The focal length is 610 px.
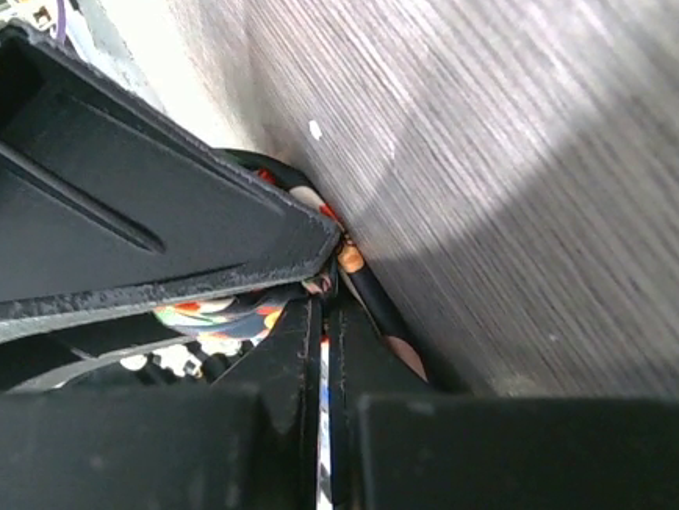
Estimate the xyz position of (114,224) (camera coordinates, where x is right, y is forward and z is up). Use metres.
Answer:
(-0.046, 0.125, 0.006)

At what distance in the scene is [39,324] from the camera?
0.395ft

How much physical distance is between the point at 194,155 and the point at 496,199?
0.257ft

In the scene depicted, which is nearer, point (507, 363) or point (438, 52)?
point (438, 52)

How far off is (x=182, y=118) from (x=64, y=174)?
0.522 feet

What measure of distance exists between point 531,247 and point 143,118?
91 mm

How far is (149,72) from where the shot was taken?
29.0cm

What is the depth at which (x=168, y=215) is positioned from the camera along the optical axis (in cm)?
12.7

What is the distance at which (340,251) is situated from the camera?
13.2 centimetres

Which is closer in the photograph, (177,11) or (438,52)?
(438,52)

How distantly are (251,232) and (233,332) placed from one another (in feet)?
0.099

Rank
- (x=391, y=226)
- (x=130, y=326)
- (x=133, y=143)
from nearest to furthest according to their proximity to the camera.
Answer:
(x=391, y=226), (x=133, y=143), (x=130, y=326)

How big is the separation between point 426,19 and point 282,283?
0.073 metres

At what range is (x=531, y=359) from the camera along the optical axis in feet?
0.280

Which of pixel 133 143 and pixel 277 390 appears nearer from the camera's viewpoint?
pixel 277 390

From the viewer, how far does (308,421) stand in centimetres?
7.6

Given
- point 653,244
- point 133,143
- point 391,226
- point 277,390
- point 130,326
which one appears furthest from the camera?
point 130,326

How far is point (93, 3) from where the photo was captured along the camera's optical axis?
33.8 cm

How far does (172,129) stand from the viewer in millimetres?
129

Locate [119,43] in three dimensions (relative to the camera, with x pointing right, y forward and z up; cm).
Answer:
(-12.0, 32.7, 11.5)

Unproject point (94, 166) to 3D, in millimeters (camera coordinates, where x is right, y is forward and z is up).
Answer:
(-52, 129, 19)

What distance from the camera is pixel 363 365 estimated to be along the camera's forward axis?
9.5 cm

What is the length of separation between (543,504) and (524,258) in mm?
43
